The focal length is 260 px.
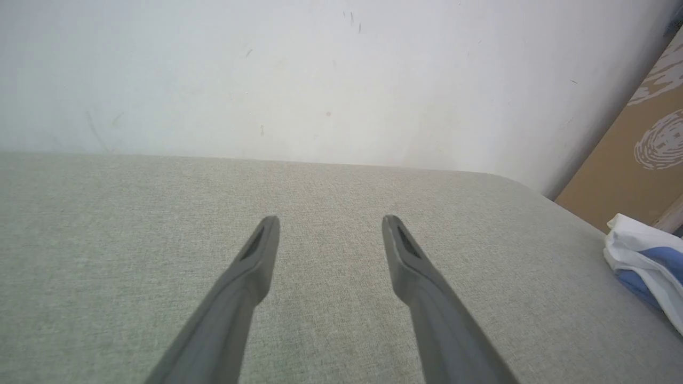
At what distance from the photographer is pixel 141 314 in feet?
0.476

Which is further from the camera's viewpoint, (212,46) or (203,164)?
(212,46)

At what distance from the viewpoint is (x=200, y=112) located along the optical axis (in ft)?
1.450

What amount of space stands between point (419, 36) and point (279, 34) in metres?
0.259

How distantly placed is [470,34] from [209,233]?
1.941ft

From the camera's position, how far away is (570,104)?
0.748 m

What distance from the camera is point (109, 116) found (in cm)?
40.0

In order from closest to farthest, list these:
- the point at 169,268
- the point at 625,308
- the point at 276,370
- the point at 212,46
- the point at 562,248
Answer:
1. the point at 276,370
2. the point at 169,268
3. the point at 625,308
4. the point at 562,248
5. the point at 212,46

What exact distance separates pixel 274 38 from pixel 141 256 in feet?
1.221

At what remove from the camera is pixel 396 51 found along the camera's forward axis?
49.3 centimetres

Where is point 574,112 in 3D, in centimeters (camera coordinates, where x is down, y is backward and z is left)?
(-21.7, -77.5, -71.2)

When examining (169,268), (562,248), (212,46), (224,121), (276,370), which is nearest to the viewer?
(276,370)

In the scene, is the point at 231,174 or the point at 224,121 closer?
the point at 231,174

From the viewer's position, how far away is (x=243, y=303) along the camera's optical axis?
6.9 centimetres

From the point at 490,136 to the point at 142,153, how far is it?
79.5 cm

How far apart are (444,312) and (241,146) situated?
0.495 metres

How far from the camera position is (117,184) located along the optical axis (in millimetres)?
248

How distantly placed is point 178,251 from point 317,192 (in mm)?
157

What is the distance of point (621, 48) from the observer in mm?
693

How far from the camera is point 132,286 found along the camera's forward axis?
158 mm

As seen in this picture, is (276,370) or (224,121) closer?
(276,370)

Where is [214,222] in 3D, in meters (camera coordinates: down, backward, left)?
(0.033, -0.225, 0.108)

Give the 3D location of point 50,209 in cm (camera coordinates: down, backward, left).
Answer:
(2.1, -19.9, 23.1)
